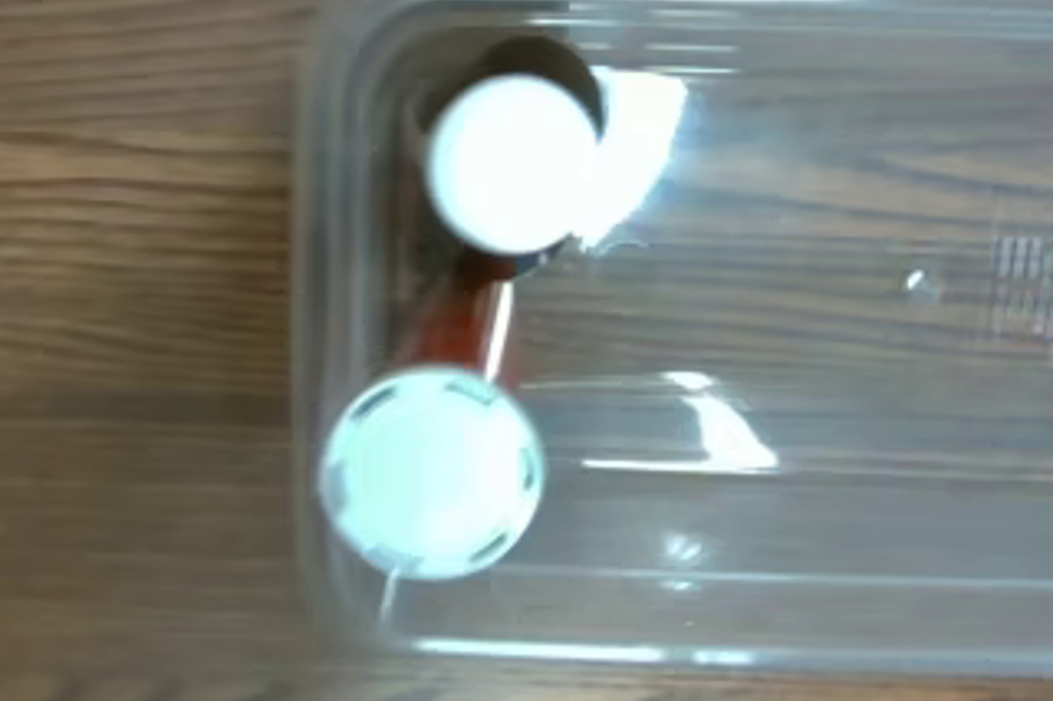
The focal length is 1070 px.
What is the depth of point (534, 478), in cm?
16.5
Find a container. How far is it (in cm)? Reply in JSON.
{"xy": [1015, 281], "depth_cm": 29.8}
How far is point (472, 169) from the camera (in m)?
0.178
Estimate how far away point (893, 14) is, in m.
0.280
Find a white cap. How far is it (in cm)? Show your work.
Pixel: (432, 468)
Endpoints: (356, 549), (508, 398)
Size in pixels = sqrt((508 - 356)**2 + (549 - 398)**2) = 214 px
Real size ~ 3.4 cm
Distance from the camera = focal length * real size / size in pixels = 1070 * 3.4 / 214 = 17.0 cm
